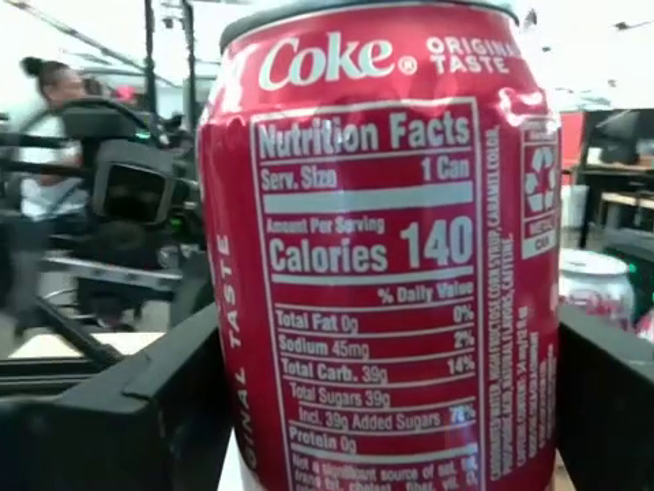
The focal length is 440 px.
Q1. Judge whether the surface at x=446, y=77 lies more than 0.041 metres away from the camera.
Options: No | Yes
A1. Yes

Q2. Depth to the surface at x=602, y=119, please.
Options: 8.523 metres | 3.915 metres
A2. 3.915 metres

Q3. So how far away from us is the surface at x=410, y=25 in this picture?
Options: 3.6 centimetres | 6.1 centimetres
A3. 6.1 centimetres

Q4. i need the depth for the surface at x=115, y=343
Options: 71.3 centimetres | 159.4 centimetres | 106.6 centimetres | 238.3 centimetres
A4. 71.3 centimetres

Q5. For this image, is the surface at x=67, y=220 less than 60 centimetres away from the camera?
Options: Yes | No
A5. Yes

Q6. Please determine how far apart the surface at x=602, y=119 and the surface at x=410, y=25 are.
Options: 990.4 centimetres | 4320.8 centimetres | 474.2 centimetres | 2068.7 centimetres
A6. 474.2 centimetres

